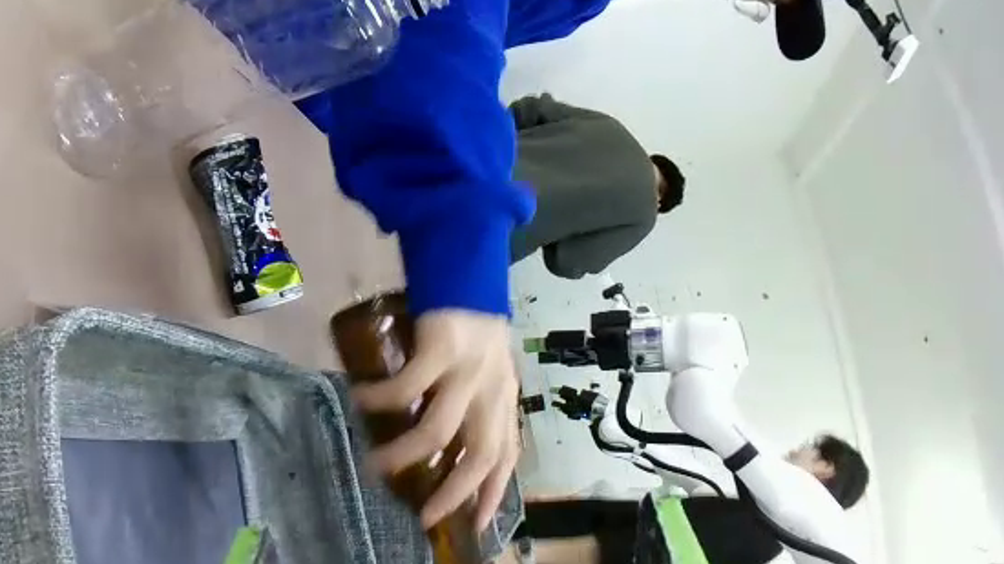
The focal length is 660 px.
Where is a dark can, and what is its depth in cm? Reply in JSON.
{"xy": [249, 223], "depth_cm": 46.4}
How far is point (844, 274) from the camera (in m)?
3.25
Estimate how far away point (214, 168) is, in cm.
44.6
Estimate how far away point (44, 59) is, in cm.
31.4
